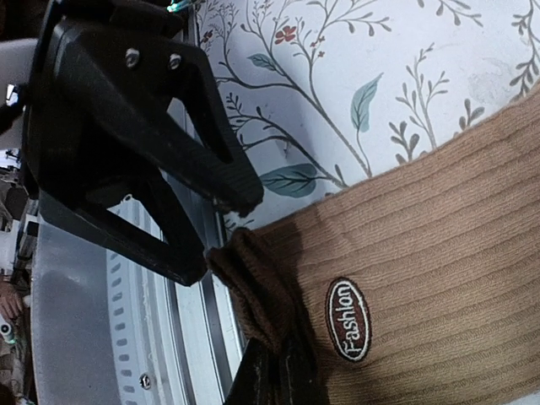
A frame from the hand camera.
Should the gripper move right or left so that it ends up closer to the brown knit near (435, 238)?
right
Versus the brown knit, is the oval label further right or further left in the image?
left
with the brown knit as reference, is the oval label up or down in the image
down
